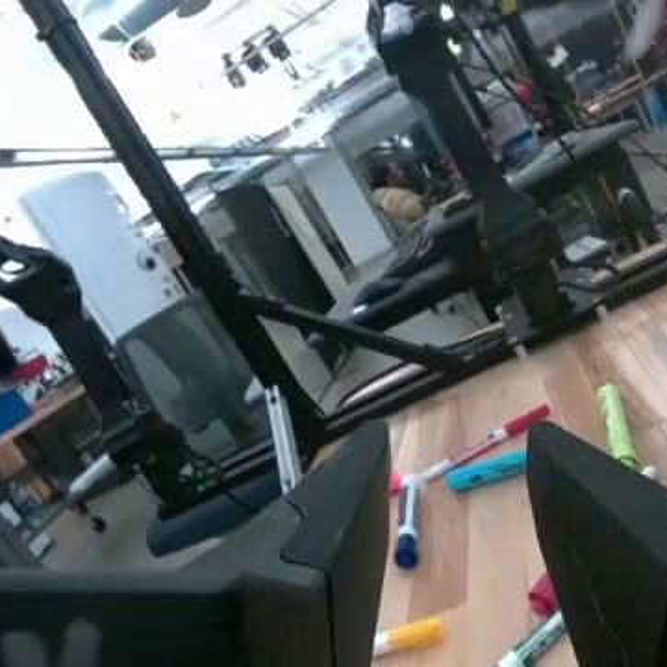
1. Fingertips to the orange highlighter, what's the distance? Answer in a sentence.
Measured at the fingertips, my distance to the orange highlighter is 31.6 centimeters.
